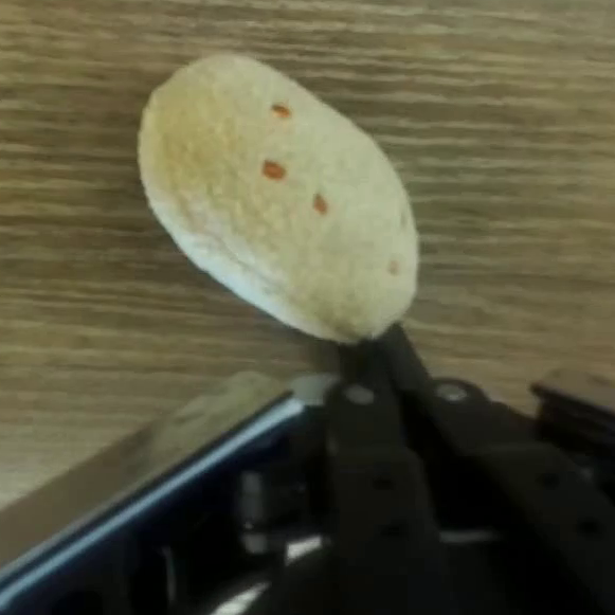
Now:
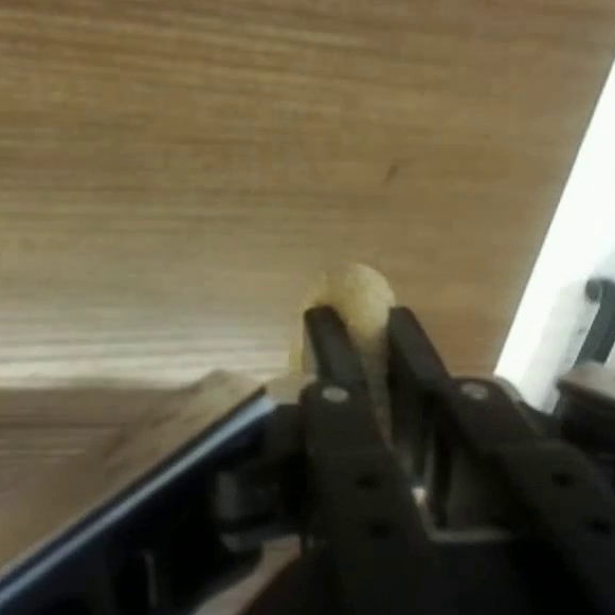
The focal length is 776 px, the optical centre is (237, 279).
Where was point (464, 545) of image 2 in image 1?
on the gripper
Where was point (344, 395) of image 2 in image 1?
on the gripper
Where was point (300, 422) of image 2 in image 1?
on the gripper
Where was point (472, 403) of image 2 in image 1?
on the gripper
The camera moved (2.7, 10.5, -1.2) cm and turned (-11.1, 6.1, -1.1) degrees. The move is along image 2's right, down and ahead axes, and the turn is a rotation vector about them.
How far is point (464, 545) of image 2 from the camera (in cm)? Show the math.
Same point in image 1: it moves with the camera, so can't triangulate
Estimated depth: about 9.3 cm
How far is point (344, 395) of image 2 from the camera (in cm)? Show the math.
Same point in image 1: it moves with the camera, so can't triangulate
Estimated depth: about 12.4 cm
